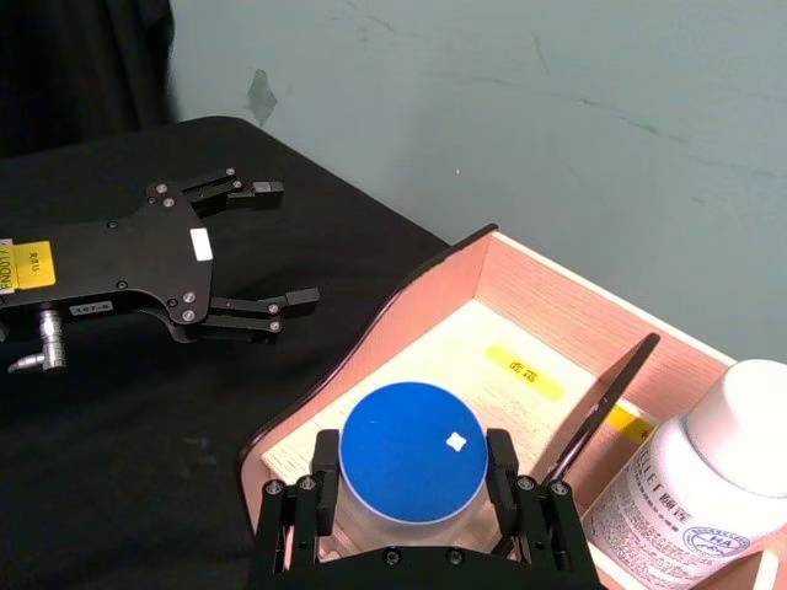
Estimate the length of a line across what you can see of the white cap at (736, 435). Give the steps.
Actual size ≈ 3.6 cm
Endpoints: (736, 364), (736, 483)
Size in the image = 483 - 364 = 119 px
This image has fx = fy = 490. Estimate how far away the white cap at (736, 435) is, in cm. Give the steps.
Distance = focal length × actual size / size in the image = 490 × 3.6 / 119 = 14.8 cm
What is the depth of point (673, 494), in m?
0.159
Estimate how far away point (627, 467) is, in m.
0.186
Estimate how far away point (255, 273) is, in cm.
45.3
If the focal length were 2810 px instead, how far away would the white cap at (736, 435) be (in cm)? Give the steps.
Distance = focal length × actual size / size in the image = 2810 × 3.6 / 119 = 85.0 cm
